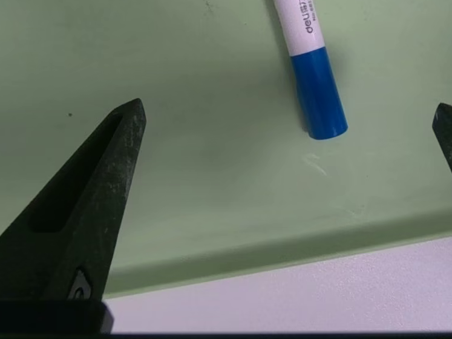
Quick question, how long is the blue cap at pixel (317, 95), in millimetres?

Estimated 38 millimetres.

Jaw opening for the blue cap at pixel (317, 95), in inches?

I'd put it at 0.7 inches.

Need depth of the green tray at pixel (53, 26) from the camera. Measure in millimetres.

169 millimetres from the camera.

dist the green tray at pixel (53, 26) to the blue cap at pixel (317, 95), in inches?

They're about 4.7 inches apart.

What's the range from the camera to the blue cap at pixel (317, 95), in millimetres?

Roughly 166 millimetres.

